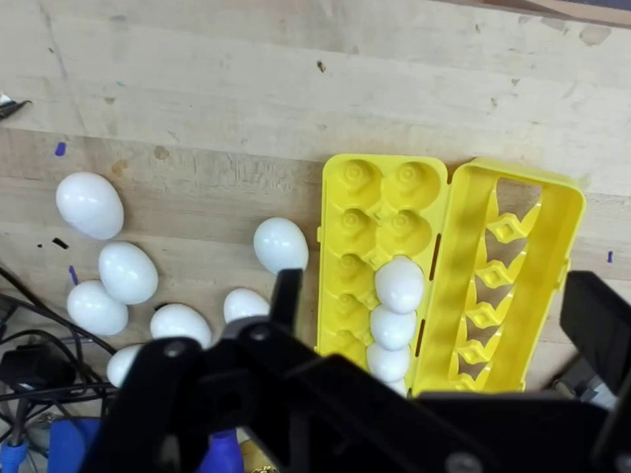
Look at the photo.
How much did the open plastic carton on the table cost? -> I can't tell its price from the photo.
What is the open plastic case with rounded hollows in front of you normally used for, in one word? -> Storage
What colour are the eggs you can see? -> The eggs are white.
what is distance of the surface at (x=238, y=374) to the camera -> 112 mm.
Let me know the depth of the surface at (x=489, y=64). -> 370 mm.
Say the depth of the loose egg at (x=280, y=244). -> 418 mm.
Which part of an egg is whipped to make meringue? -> The egg white
